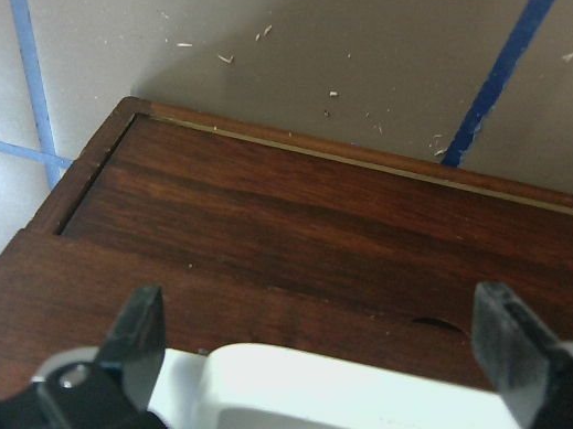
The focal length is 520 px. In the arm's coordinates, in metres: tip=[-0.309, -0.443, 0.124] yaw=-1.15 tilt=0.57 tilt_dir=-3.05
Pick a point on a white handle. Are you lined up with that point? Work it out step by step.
White handle: at (342, 385)
Spot straight below the gripper: (359, 67)
Offset right in the picture ≈ 0.011 m (as if seen from straight overhead; perspective puts the point's pixel left of the landing spot)
Offset up in the picture ≈ -0.021 m
Picture right, in the arm's axes = (cos(yaw), sin(yaw)) = (cos(-1.15), sin(-1.15)) = (0.408, -0.913)
Picture up, in the arm's axes = (-sin(yaw), cos(yaw)) = (0.913, 0.408)
Move = offset right × picture right + offset up × picture up = 0.011 × (0.408, -0.913) + (-0.021) × (0.913, 0.408) = (-0.015, -0.019) m
Goal = tip + move = (-0.309, -0.443) + (-0.015, -0.019) = (-0.324, -0.462) m
Length of the move = √((-0.015)² + (-0.019)²) = 0.024 m
Lined up (within 0.02 m)? 0.024 ≥ 0.02, so no
